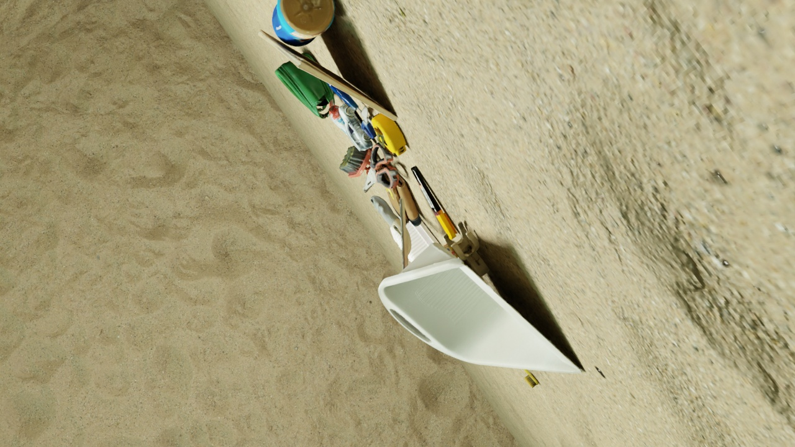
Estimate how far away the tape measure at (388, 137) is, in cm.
78.8
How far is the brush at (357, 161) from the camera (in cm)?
113.2
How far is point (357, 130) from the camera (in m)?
0.99
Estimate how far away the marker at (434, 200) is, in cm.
84.2
